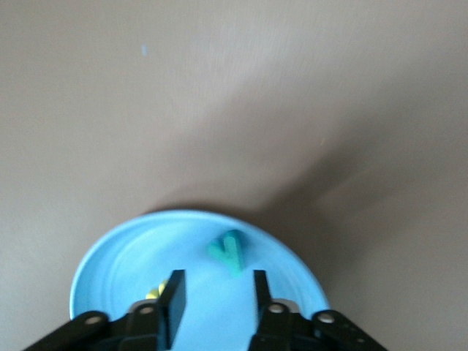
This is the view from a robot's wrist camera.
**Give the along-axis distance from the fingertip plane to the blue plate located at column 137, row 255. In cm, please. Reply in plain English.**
Along the tool axis, the blue plate located at column 137, row 255 sits beyond the tool tip by 5.2 centimeters.

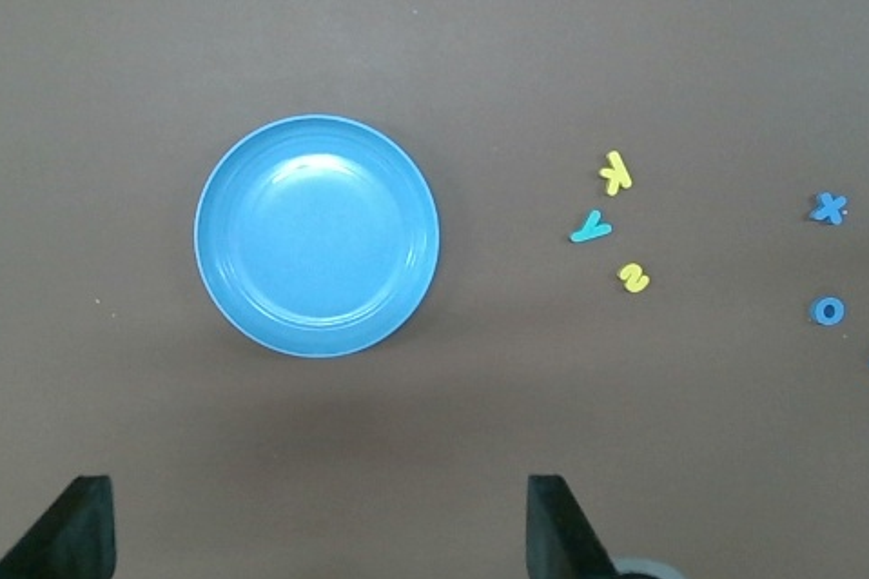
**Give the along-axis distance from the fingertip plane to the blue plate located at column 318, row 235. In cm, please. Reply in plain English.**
Along the tool axis, the blue plate located at column 318, row 235 sits beyond the tool tip by 42.5 centimeters.

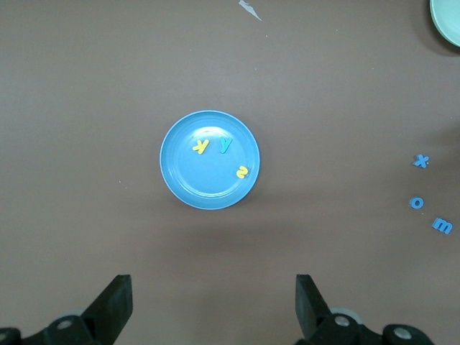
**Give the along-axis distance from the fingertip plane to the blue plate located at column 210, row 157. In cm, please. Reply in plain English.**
Along the tool axis, the blue plate located at column 210, row 157 sits beyond the tool tip by 41.0 centimeters.

